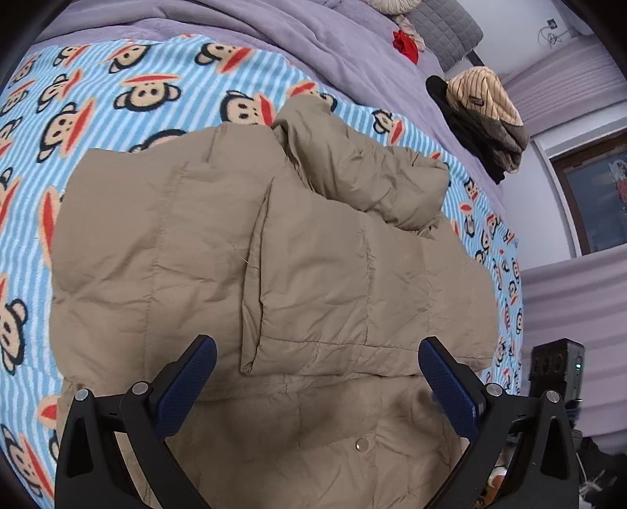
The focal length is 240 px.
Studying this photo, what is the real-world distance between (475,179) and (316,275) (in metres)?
0.65

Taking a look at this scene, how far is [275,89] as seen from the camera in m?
0.25

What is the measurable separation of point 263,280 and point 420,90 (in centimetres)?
70.9

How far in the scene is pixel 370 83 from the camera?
0.37 m

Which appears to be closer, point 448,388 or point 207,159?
point 448,388

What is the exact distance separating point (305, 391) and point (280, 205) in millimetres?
147

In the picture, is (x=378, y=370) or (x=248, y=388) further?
(x=378, y=370)

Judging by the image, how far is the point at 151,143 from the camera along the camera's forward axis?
0.17 m

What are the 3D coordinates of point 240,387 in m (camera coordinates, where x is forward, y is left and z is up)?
(0.150, 0.053, -0.085)

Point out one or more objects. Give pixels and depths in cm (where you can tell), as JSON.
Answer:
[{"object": "blue striped monkey-print blanket", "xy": [117, 86]}, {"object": "purple duvet", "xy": [294, 35]}, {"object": "tan quilted puffer jacket", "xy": [274, 255], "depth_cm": 16.7}, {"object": "sleeve", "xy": [364, 172], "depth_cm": 22.3}, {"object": "grey pillow", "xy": [443, 27]}]

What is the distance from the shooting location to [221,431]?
5.22 inches

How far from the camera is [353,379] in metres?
0.20

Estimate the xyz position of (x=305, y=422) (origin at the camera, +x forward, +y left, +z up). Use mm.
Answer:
(167, 9, -125)

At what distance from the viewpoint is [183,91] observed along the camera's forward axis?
0.604 ft

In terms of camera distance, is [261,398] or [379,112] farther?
[379,112]

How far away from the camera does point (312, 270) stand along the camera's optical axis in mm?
179

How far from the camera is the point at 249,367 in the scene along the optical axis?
0.15 metres

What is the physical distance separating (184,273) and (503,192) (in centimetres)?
108.1
